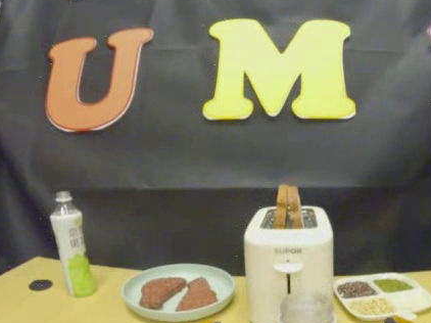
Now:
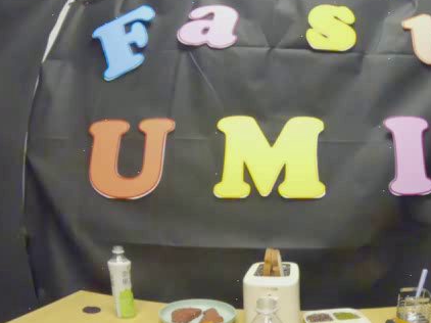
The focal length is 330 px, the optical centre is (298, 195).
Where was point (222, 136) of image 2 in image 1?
[215, 43]
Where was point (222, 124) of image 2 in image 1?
[215, 29]
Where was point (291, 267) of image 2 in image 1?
[316, 214]
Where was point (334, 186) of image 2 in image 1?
[367, 104]
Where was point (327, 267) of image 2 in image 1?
[358, 210]
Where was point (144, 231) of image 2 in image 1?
[112, 172]
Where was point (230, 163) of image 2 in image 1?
[225, 74]
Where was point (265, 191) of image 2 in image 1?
[273, 110]
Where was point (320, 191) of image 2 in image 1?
[348, 110]
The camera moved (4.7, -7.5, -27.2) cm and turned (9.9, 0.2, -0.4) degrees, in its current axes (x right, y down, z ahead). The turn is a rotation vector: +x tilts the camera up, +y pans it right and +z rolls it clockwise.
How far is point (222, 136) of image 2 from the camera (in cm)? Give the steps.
In image 1: (215, 43)
Lens distortion: too large to triangulate
Estimated depth: about 101.2 cm
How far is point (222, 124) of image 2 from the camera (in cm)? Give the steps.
In image 1: (215, 29)
Lens distortion: too large to triangulate
Estimated depth: about 101.9 cm
